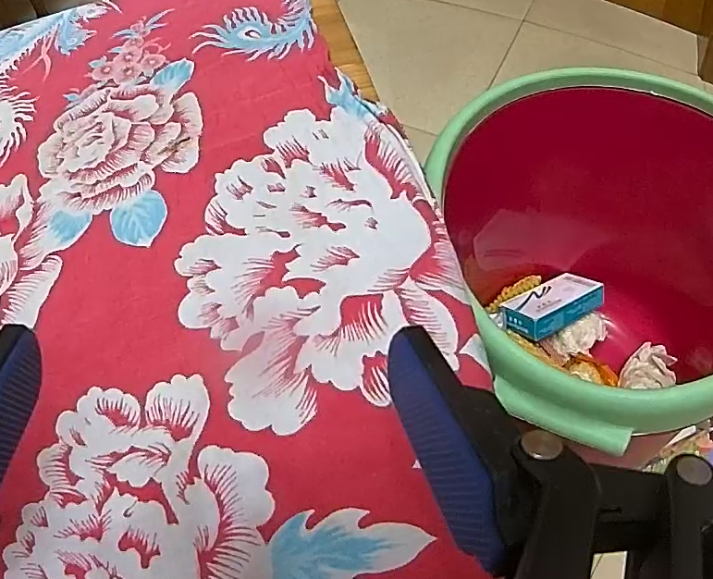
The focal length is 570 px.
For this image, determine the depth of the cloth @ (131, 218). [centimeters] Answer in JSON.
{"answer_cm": 27.5}
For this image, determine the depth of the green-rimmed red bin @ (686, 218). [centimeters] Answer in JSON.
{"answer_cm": 38.4}
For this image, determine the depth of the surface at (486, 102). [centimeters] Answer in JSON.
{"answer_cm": 34.2}
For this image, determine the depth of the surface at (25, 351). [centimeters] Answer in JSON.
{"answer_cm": 9.5}
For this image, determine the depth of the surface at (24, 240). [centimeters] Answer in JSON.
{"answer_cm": 27.1}
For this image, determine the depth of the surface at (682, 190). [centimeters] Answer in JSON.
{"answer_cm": 37.3}
